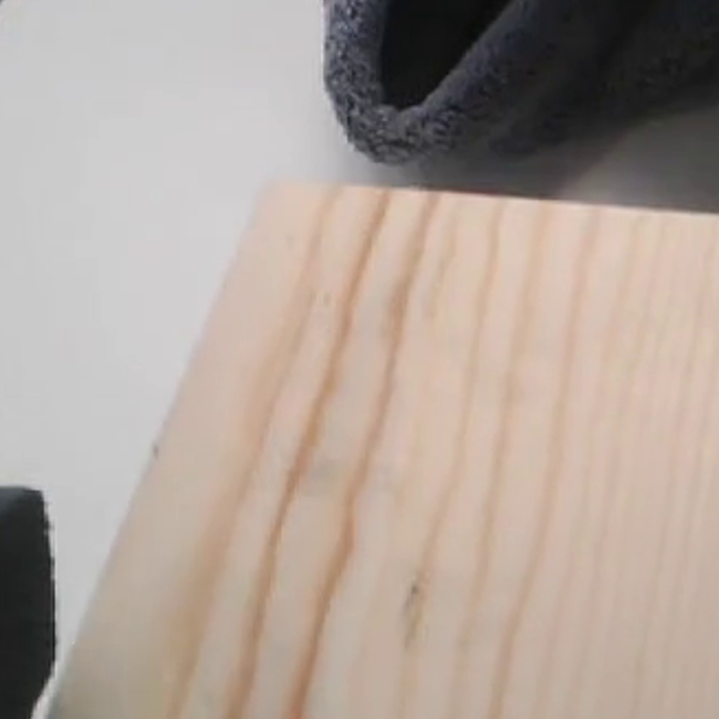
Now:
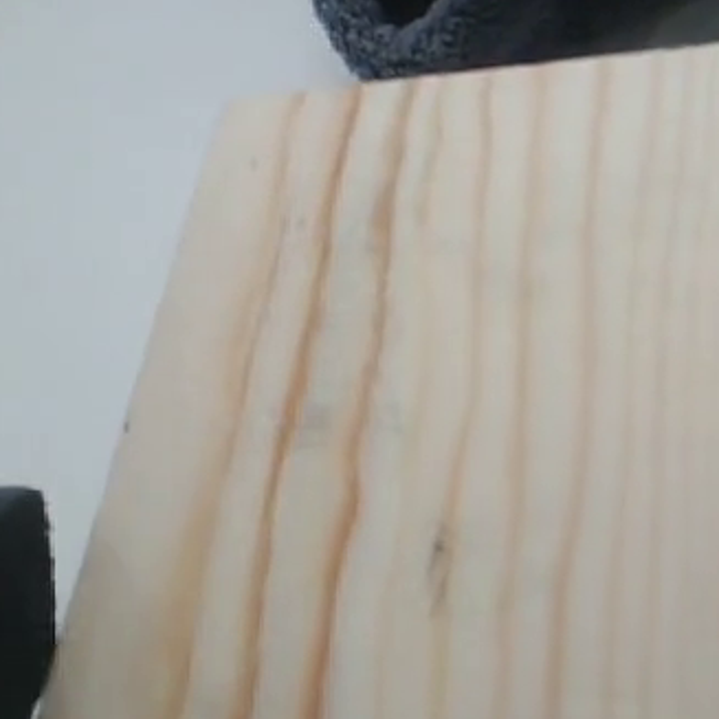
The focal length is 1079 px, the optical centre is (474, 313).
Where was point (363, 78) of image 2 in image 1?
[362, 153]
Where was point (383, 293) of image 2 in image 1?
[387, 371]
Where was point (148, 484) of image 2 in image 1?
[170, 505]
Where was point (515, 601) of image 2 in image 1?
[473, 638]
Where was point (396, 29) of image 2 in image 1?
[395, 112]
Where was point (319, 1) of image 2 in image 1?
[330, 77]
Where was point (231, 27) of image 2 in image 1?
[232, 70]
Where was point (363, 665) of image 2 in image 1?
[344, 676]
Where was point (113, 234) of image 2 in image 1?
[97, 247]
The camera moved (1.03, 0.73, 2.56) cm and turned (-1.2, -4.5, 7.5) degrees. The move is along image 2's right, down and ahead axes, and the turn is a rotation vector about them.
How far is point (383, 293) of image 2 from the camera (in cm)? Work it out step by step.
In image 1: (387, 371)
Lens distortion: small
With the camera's turn undone = (387, 371) rotated by (1.2, 4.5, -7.5) degrees = (479, 354)
Shift in x = 479 - 383 = 96 px
Pixels from centre = 479 - 474 = 5 px
Depth = (focal length · move right - pixels from centre · move ahead) / shift = (1079 · 1.03 - 5 · 2.56) / 96 = (1111.37 - 12.8) / 96 = 1098.57 / 96 = 11.4 cm
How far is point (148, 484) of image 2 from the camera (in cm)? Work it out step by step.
In image 1: (170, 505)
Lens distortion: small
With the camera's turn undone = (170, 505) rotated by (1.2, 4.5, -7.5) degrees = (286, 510)
Shift in x = 286 - 148 = 138 px
Pixels from centre = 286 - 474 = -188 px
Depth = (focal length · move right - pixels from centre · move ahead) / shift = (1079 · 1.03 - (-188) · 2.56) / 138 = (1111.37 - (-481.28)) / 138 = 1592.65 / 138 = 11.5 cm
